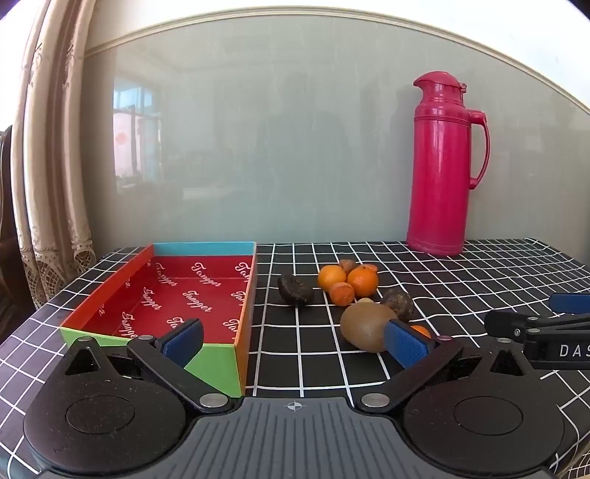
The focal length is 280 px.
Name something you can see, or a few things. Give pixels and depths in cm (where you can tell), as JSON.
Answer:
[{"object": "brown kiwi", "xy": [367, 326], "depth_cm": 24.3}, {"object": "empty red-lined box", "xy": [177, 299], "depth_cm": 34.2}, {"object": "curtain", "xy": [48, 147]}, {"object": "tall pink thermos jug", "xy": [444, 165], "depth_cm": 46.1}]

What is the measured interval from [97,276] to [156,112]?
37.8 cm

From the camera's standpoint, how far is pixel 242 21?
1.457 feet

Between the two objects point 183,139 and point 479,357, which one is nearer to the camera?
point 479,357

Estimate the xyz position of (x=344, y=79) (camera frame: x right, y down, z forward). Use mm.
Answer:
(108, -378, 502)

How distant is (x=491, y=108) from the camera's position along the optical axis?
20.16 inches

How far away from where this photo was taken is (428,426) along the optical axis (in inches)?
1.85

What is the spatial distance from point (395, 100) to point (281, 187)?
13.01 inches

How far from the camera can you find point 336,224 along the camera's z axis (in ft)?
1.983

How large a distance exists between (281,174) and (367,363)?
43.8 cm

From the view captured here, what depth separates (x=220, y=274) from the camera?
1.333 feet

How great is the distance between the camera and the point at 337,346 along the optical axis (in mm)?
266

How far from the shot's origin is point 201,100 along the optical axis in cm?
50.6

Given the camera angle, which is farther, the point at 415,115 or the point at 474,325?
the point at 415,115

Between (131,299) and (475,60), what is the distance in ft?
2.977

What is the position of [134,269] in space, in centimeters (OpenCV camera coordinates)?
(-21.5, 2.0, 32.4)

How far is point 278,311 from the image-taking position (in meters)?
0.330

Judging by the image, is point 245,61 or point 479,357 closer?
point 479,357
